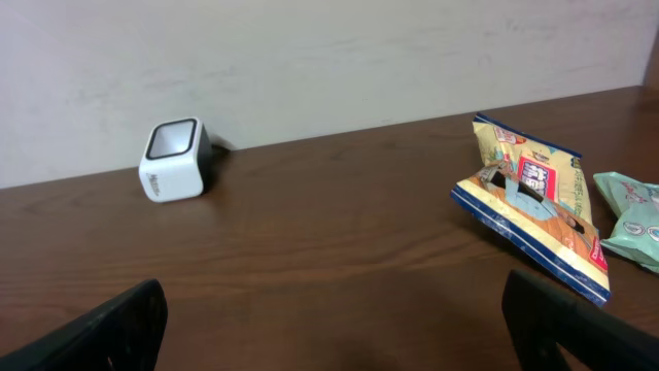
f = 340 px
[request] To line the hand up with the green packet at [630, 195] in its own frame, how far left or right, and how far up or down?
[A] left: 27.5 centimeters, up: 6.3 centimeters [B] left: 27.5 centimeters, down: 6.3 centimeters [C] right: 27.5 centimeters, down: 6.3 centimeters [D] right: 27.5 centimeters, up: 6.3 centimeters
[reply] C
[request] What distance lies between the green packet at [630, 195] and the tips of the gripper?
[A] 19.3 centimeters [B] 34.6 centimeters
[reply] B
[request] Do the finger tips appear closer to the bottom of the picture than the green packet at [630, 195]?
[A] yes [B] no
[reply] A
